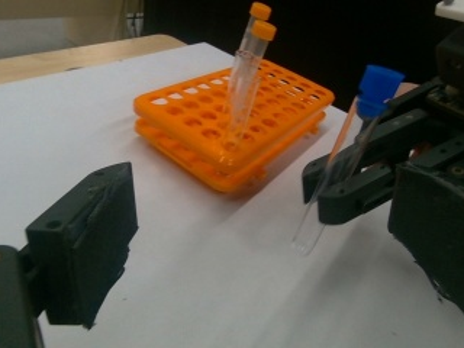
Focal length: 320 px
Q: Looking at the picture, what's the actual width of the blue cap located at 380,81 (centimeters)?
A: About 1.3 cm.
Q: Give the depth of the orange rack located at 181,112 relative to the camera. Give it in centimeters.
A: 29.9 cm or so.
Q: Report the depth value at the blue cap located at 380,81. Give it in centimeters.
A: 13.8 cm from the camera.
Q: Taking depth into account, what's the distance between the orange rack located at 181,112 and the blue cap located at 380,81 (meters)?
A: That's roughly 0.197 m.
